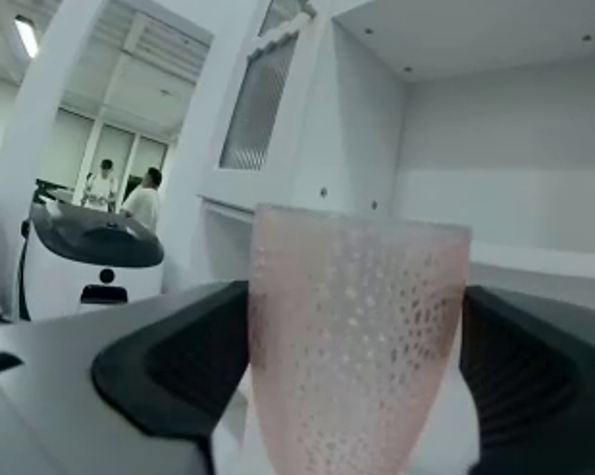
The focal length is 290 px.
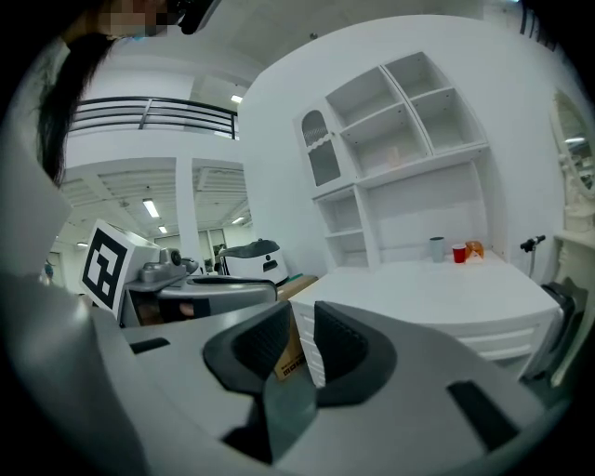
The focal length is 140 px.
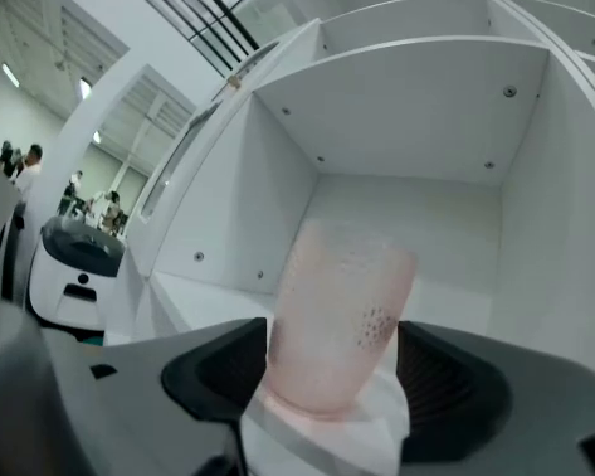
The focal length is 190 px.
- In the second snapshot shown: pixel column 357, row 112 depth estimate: 77.4 centimeters.
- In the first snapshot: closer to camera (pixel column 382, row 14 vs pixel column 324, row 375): Pixel column 324, row 375.
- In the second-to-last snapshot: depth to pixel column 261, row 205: 177.8 centimeters.
